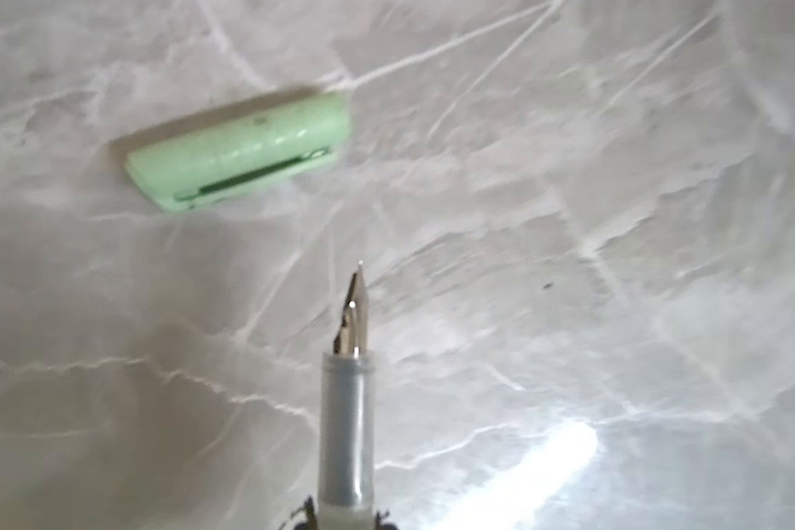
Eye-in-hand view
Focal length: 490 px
In a top-bottom mirrored copy of this photo, which side shows the green cap at pixel (241, 157), right or left?
left

To keep a napkin apart from the green cap at pixel (241, 157), which side of the photo, right or left, should it be placed on?
right

